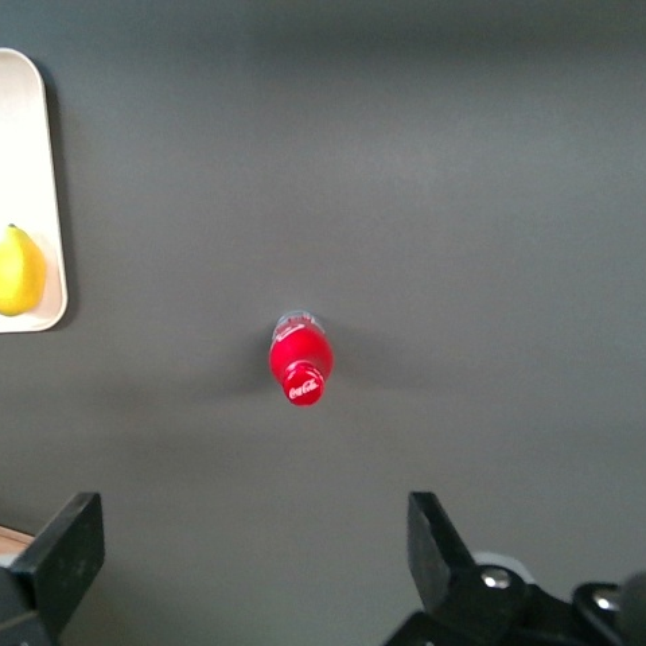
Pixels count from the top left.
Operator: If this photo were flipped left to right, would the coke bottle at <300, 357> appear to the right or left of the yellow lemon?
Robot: Left
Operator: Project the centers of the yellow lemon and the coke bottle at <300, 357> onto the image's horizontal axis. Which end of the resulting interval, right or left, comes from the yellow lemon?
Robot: Left
